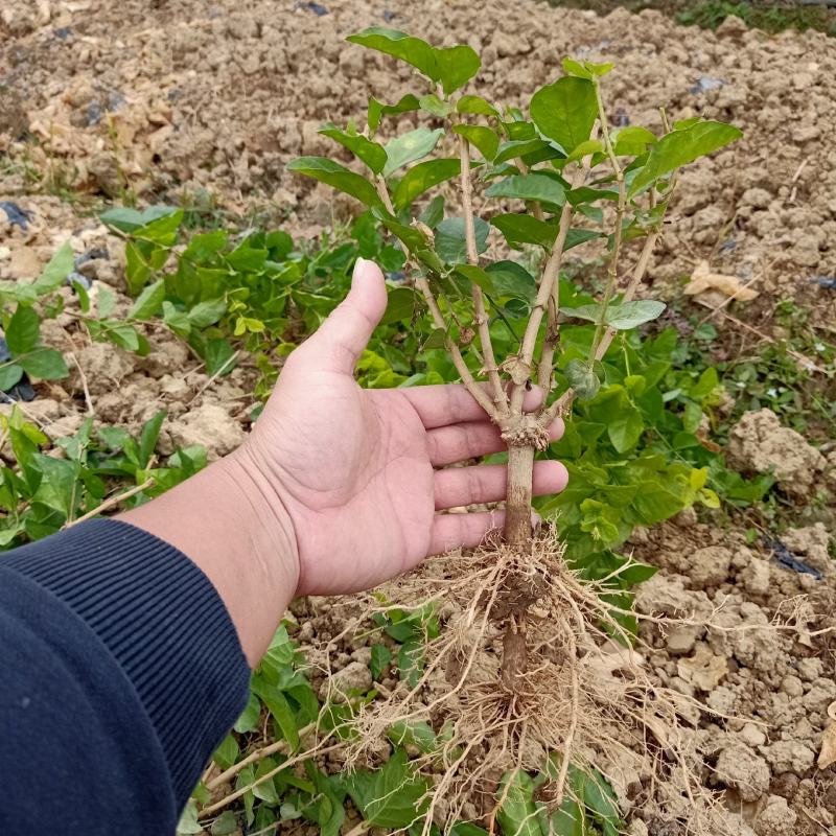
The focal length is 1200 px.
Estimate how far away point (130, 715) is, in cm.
48.6
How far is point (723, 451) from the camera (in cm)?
85.2
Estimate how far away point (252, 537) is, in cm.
61.0
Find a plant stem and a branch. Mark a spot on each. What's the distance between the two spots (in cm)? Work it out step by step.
Plant stem: at (619, 222), depth ≈ 60.8 cm
Branch: at (547, 301), depth ≈ 65.0 cm
Difference across the image ≈ 4.8 cm
Depth difference = 65.0 − 60.8 = 4.2 cm
Total distance = √(difference across the image² + depth difference²) = √(4.8² + 4.2²) = 6.4 cm
